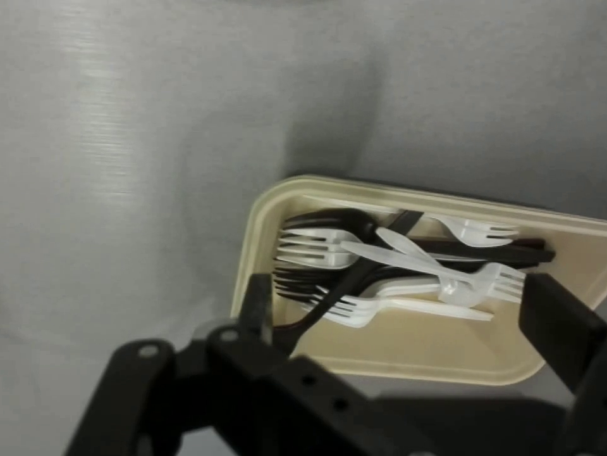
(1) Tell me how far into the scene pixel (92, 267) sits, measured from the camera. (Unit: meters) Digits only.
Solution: 0.312
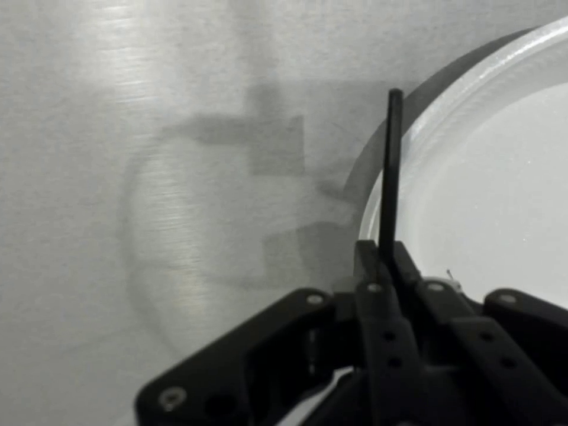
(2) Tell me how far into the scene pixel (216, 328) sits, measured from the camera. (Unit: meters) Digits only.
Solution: 0.273
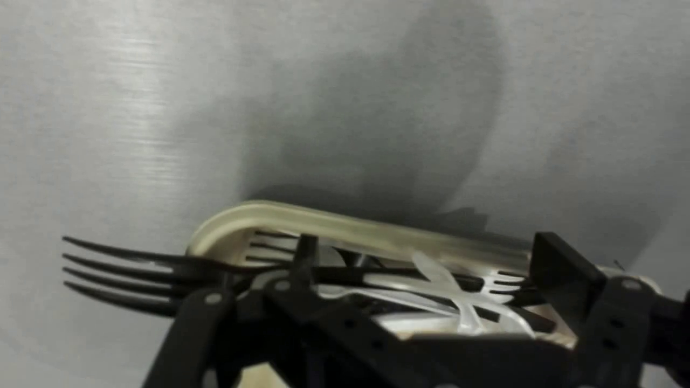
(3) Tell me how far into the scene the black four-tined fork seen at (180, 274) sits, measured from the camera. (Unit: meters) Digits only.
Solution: 0.162
